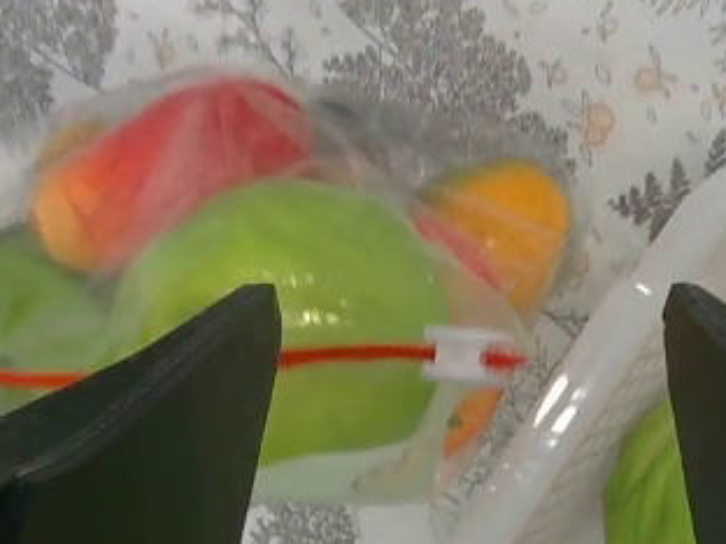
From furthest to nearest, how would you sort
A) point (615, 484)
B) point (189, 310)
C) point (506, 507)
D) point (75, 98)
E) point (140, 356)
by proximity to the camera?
point (75, 98)
point (615, 484)
point (506, 507)
point (189, 310)
point (140, 356)

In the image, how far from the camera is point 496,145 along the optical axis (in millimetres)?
378

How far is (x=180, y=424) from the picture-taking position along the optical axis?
0.10 metres

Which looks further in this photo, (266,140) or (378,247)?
(266,140)

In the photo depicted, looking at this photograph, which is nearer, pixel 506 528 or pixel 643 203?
pixel 506 528

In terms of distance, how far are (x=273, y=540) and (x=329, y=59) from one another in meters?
0.22

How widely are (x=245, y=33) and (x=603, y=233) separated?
18.4 cm

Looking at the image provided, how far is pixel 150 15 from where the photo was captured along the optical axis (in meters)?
0.43

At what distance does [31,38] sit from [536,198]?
0.27 meters

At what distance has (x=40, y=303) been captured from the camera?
0.24m

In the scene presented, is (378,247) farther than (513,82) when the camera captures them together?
No

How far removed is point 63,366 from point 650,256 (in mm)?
158

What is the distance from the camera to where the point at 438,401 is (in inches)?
8.41

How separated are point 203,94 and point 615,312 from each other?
0.14 meters

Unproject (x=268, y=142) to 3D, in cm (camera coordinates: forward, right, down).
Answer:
(25.8, -2.6, -3.6)

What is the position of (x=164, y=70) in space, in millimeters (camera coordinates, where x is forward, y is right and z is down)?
(432, -92, -94)

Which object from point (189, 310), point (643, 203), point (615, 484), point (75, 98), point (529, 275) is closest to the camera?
point (189, 310)

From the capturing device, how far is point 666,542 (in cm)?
28.1

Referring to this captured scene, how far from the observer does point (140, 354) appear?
0.370 ft

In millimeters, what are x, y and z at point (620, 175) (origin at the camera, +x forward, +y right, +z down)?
(361, 104, -39)

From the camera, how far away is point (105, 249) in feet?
0.79

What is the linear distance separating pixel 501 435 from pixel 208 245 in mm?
223

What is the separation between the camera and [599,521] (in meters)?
0.38
